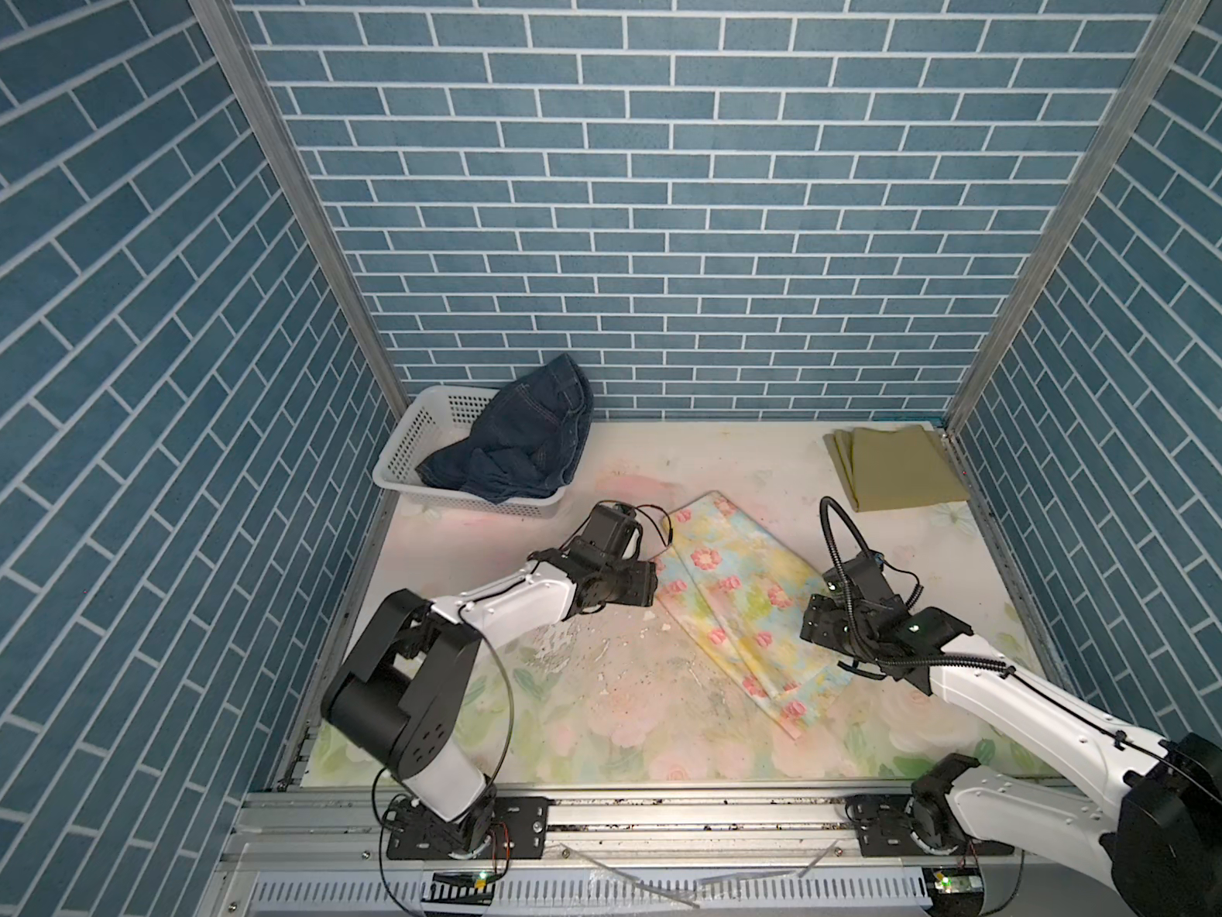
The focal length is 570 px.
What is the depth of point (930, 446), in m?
1.174
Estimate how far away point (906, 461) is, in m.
1.152
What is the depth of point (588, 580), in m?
0.671
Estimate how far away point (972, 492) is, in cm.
119.7
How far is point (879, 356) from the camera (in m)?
1.154
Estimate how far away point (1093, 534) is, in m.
0.872
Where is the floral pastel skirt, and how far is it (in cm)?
(754, 596), 96.1 cm
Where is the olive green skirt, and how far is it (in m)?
(910, 466), 1.132 m
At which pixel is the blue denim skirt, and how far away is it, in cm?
(533, 434), 116.5 cm
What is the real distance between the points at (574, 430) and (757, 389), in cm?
41.5
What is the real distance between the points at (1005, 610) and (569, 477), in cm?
78.0
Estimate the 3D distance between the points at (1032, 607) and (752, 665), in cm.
54.5
